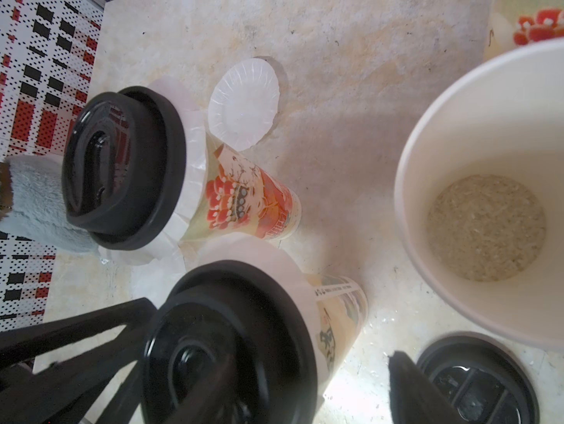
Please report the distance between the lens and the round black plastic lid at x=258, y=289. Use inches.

4.1 inches.

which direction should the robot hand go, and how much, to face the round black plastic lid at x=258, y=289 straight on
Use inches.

Left 0.8 inches / up 0.8 inches.

